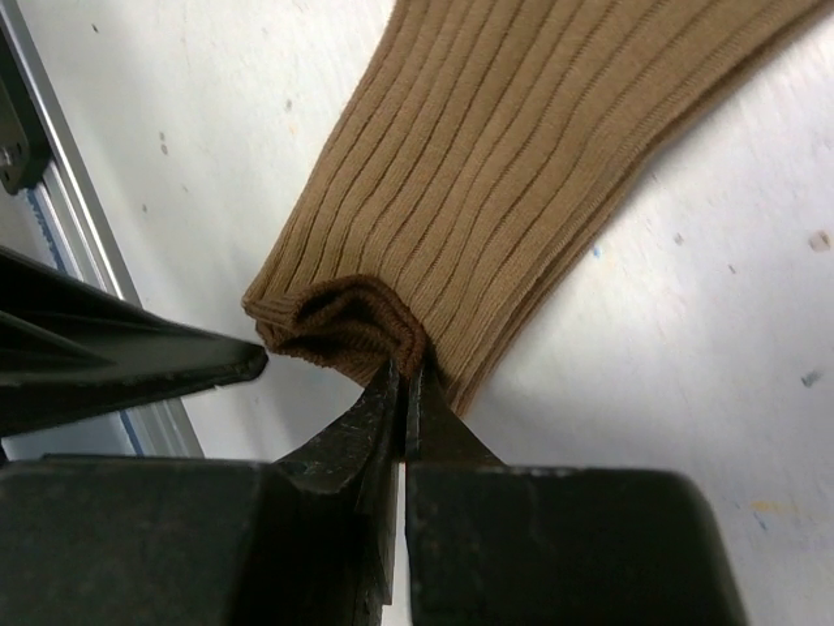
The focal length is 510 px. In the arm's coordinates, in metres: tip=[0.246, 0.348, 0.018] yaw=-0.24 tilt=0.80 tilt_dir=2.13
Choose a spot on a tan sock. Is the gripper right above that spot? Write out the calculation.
Tan sock: at (497, 131)
Where the gripper would land: (426, 364)
Offset right in the image ~ 0.025 m
Offset up in the image ~ 0.067 m
Image right, in the arm's axes = (cos(yaw), sin(yaw)) = (cos(-0.24), sin(-0.24)) = (0.971, -0.238)
Image up, in the arm's axes = (-sin(yaw), cos(yaw)) = (0.238, 0.971)
Move = offset right * image right + offset up * image up = 0.025 * (0.971, -0.238) + 0.067 * (0.238, 0.971) = (0.040, 0.059) m
New position = tip + move = (0.246, 0.348) + (0.040, 0.059) = (0.286, 0.407) m
Distance to move = sqrt(0.040**2 + 0.059**2) = 0.071 m
Lined up (within 0.02 m)? 0.071 >= 0.02, so no
